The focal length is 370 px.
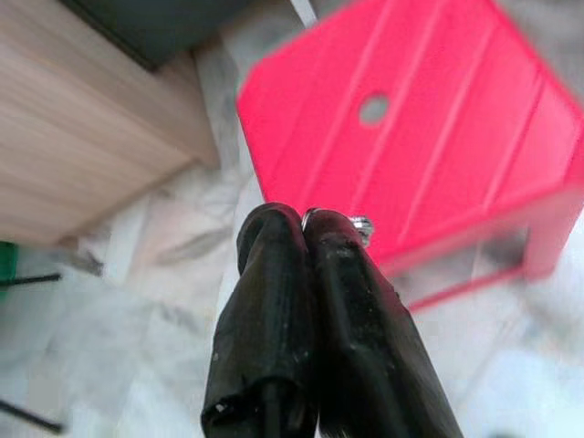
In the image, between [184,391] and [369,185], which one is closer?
[369,185]

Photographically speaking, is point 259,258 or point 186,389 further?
point 186,389

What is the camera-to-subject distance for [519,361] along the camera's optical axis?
0.598 meters

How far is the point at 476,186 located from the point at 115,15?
77.8 centimetres

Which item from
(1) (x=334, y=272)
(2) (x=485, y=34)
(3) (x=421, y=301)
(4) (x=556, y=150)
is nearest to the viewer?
(1) (x=334, y=272)

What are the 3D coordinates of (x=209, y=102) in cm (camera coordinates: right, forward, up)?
(-22.9, 106.2, 31.7)

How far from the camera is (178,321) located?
3.016 feet

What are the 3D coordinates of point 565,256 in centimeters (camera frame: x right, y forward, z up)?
(46.2, 60.6, -7.4)

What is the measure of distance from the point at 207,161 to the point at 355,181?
67.2 centimetres

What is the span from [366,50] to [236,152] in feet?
2.127

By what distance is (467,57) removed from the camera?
30.9 cm

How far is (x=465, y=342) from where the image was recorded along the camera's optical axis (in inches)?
25.14

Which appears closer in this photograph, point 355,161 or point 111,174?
point 355,161

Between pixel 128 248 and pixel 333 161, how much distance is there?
35.09 inches

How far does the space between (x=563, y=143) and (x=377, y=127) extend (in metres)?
0.139

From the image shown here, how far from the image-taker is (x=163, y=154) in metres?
0.868

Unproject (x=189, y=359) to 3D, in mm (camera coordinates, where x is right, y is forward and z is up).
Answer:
(-238, 878, -352)

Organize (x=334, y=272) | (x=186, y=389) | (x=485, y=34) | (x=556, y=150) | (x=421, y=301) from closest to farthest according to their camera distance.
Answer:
(x=334, y=272)
(x=556, y=150)
(x=485, y=34)
(x=421, y=301)
(x=186, y=389)

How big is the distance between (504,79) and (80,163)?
0.825 metres

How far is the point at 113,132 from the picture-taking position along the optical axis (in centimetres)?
76.9

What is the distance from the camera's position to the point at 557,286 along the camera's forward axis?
602mm

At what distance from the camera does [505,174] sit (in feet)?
0.893

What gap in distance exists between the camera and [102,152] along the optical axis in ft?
2.650
